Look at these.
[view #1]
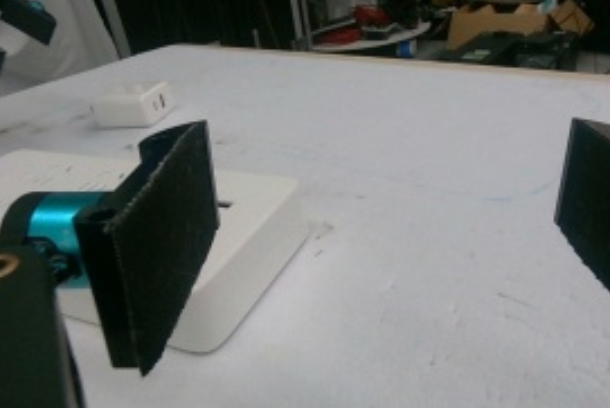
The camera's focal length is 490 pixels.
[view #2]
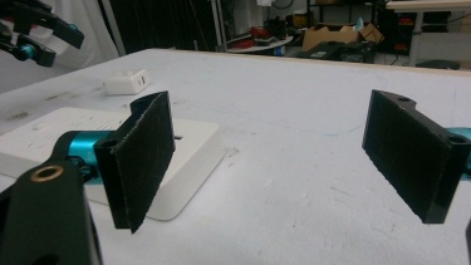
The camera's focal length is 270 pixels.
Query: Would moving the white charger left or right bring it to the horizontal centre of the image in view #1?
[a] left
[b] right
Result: [b]
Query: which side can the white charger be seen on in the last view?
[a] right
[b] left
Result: [b]
